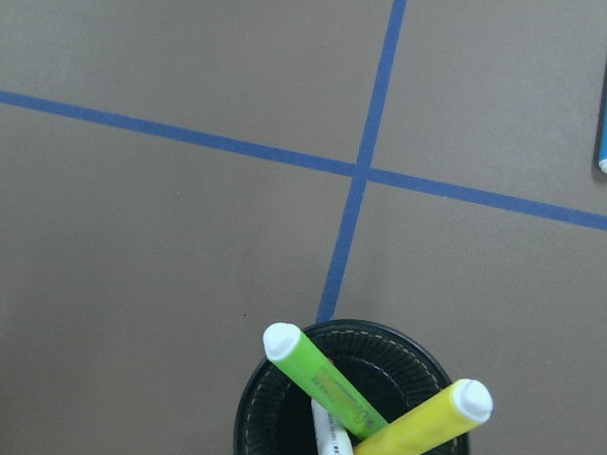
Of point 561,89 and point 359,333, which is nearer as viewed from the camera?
point 359,333

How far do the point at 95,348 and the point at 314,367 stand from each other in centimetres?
17.7

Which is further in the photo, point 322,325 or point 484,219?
point 484,219

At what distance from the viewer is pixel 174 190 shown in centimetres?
33.4

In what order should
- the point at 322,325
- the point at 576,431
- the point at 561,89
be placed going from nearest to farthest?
the point at 322,325 → the point at 576,431 → the point at 561,89

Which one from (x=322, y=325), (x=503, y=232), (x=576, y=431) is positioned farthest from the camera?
(x=503, y=232)

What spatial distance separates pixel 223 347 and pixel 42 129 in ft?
0.70

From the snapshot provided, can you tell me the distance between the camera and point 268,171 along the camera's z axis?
33.4 cm

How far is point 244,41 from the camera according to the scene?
0.37 meters

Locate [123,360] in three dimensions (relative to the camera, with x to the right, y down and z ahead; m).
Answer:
(-0.111, 0.082, 0.296)

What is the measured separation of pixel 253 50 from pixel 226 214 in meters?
0.14

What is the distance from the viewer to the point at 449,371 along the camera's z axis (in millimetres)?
283

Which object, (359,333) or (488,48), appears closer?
(359,333)

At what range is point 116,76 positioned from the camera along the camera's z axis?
0.37 meters

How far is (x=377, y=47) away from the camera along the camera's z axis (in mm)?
364

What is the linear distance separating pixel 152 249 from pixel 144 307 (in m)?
0.04

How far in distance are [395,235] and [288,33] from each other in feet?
0.59

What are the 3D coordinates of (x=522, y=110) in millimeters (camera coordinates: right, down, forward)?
(154, -83, 339)

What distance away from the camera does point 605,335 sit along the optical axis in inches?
11.22

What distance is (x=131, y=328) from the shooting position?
30.3 cm

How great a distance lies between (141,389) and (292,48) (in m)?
0.26

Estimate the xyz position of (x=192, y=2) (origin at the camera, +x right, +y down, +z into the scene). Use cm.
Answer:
(-8.9, -18.1, 38.9)

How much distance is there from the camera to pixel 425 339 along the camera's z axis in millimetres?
290
